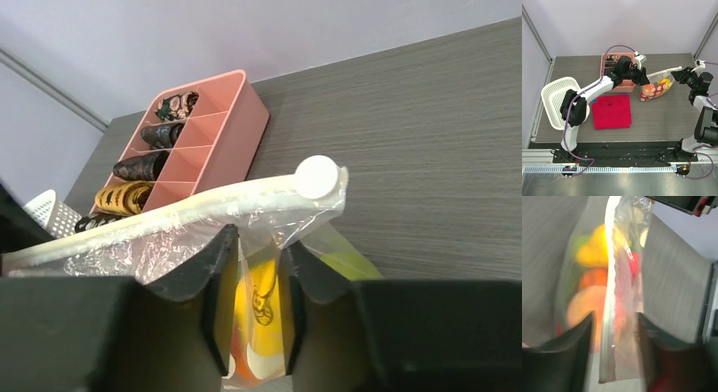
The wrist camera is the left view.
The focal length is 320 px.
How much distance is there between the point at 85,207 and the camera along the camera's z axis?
73.2 cm

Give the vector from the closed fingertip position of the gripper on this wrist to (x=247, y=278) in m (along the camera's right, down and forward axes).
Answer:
(-0.005, 0.022, 0.005)

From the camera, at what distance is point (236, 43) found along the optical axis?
0.518 meters

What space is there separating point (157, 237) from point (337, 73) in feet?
1.306

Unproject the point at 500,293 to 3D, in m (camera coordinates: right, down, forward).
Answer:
(0.026, 0.011, 0.034)

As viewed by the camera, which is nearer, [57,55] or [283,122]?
[283,122]

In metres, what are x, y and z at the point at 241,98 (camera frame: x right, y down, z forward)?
(-0.028, -0.135, 0.444)

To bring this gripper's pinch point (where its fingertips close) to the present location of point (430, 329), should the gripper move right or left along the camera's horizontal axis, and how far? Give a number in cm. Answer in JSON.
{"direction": "right", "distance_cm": 2.0}

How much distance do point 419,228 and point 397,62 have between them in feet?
0.784

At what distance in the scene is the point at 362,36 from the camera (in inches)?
17.13

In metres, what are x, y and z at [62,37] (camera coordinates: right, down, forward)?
(-0.419, -0.330, 0.662)

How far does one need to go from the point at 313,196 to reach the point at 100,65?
0.754 meters

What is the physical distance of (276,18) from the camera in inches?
17.87

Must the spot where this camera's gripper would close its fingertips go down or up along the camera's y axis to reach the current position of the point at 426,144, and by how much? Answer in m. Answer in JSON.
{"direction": "up", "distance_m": 0.073}

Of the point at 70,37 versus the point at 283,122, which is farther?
the point at 70,37

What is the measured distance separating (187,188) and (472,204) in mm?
339

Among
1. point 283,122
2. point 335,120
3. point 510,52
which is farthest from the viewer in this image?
point 283,122

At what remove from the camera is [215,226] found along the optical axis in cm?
15.6

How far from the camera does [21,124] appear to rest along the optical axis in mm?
812

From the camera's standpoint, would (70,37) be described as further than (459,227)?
Yes

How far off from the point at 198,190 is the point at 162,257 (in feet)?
0.704

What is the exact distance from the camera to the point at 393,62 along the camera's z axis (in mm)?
422

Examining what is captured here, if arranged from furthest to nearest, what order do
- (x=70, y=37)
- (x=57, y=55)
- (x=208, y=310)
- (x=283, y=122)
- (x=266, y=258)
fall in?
(x=57, y=55) → (x=70, y=37) → (x=283, y=122) → (x=266, y=258) → (x=208, y=310)

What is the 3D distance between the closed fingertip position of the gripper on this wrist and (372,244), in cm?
20.8

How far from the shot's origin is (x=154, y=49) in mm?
599

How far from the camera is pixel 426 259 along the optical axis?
28.6 cm

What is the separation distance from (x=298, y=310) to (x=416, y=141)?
12.75 inches
